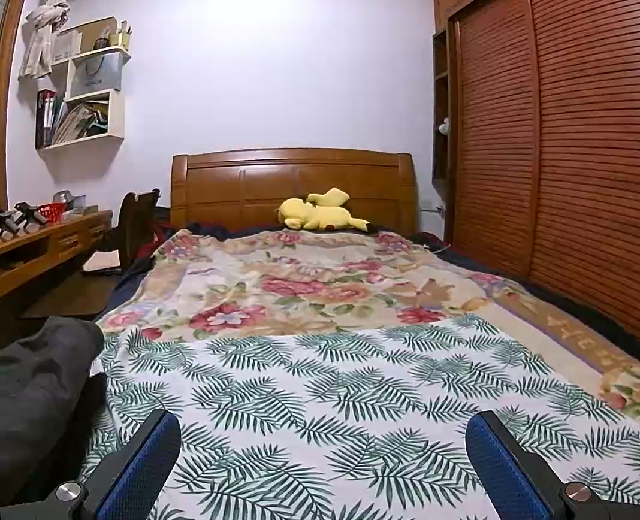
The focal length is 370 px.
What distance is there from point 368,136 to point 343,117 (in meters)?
0.188

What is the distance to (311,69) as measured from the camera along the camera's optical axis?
6.792 feet

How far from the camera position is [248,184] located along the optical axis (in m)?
2.138

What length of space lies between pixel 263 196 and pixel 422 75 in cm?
121.8

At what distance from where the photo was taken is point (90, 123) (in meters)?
1.793

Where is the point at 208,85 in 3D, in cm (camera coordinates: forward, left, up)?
(205.9, 67.2, 107.6)

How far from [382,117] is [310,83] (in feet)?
1.536

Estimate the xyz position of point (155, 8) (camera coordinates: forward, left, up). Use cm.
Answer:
(191.7, 107.1, 169.6)

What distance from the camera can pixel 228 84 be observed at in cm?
206.9

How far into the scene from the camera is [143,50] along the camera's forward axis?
6.415ft

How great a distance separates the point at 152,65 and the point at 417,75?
1628 mm

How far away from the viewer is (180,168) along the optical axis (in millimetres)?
2084

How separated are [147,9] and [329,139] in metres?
1.556

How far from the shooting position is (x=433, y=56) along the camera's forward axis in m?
2.061

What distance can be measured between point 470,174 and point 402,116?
653mm

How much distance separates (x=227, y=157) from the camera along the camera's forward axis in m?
2.122

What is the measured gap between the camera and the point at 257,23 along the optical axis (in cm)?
201.6

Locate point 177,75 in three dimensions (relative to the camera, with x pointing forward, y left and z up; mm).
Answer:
(2023, 872, 1159)
